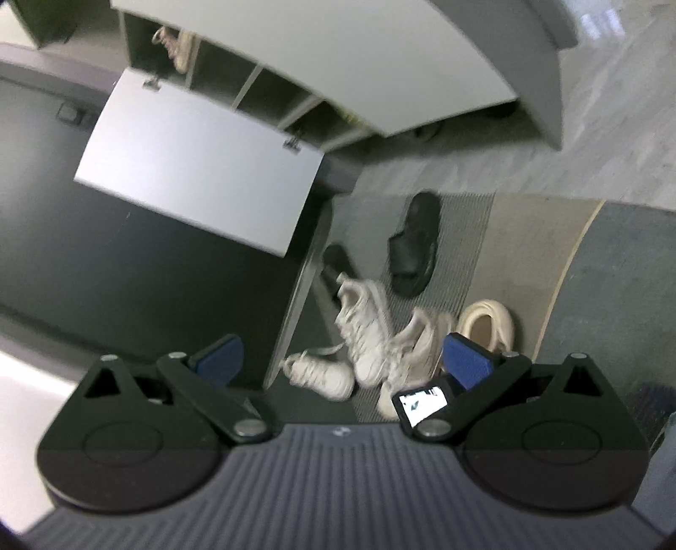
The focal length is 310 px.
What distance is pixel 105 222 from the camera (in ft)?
2.960

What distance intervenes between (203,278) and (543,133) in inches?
46.10

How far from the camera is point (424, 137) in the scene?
882 millimetres

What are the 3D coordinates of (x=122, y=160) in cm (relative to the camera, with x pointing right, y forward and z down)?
(-66.5, 74.4, -31.2)

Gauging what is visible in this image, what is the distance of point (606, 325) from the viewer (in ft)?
1.203

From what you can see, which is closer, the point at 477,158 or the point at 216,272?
the point at 477,158

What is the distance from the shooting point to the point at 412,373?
592 mm

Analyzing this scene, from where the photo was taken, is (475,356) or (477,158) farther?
(477,158)

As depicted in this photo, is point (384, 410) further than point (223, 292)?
No

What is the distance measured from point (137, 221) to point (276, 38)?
2.768ft

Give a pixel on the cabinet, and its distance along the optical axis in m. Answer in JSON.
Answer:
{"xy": [296, 55], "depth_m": 0.517}

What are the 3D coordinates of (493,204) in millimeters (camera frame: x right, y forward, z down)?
(334, 635, -132)

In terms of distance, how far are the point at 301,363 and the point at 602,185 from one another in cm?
88.8

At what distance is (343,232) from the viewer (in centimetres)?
111.5

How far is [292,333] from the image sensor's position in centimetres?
121.8

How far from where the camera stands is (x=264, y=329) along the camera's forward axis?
4.165 ft

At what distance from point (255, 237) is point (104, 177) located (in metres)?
0.547

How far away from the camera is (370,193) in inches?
41.27
